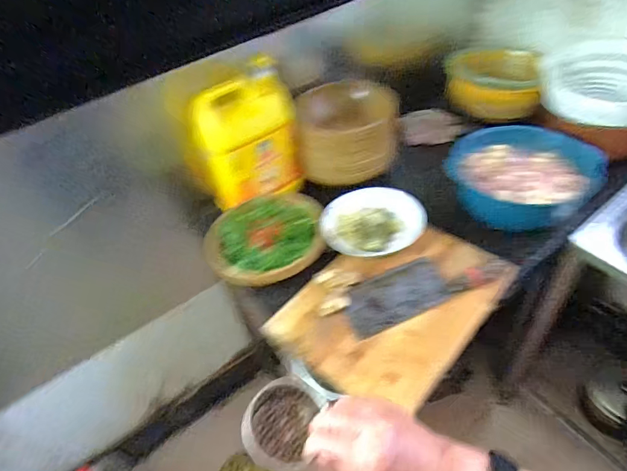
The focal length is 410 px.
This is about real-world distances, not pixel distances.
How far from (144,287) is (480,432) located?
1.104 metres

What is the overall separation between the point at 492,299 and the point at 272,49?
818 mm

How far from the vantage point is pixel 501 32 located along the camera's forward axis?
1.030 metres

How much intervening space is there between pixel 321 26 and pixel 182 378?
1.053 meters

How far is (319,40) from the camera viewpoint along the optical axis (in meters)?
1.108

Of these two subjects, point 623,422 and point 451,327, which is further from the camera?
point 623,422

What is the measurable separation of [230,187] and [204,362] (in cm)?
61.1

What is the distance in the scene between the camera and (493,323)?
49.99 inches

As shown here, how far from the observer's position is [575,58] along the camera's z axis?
953 mm

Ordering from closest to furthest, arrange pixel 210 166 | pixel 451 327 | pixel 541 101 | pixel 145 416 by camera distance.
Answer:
1. pixel 451 327
2. pixel 210 166
3. pixel 541 101
4. pixel 145 416

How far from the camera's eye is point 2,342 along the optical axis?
37.57 inches

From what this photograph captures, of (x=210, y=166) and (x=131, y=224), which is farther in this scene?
(x=131, y=224)

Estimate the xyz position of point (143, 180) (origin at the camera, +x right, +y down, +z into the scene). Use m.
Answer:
(-0.418, -0.134, 1.033)

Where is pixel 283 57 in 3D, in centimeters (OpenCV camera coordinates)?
(-7.9, -47.6, 111.0)

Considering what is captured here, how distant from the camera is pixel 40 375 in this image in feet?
3.369

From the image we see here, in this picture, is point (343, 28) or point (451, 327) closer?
point (451, 327)

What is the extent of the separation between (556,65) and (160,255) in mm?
1119

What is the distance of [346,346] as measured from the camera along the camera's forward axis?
2.170 feet

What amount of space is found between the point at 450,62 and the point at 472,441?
114.3 centimetres

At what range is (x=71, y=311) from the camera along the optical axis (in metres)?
1.048

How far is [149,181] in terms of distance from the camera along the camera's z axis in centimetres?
103.8

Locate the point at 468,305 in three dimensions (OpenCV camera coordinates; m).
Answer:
(0.257, 0.115, 0.670)

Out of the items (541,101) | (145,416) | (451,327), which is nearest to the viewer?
(451,327)
